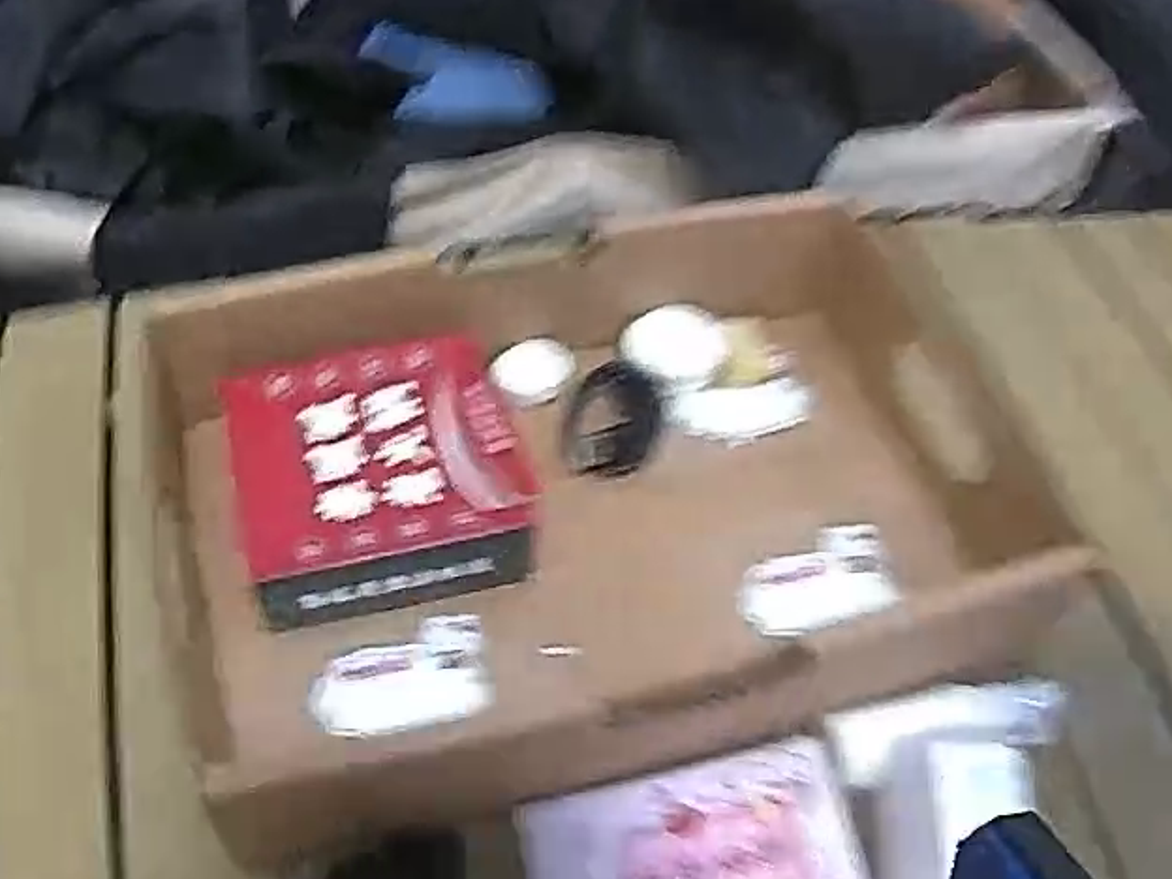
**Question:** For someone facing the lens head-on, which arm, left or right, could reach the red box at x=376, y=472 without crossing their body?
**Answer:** right

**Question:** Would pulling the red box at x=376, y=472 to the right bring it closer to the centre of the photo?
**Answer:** yes

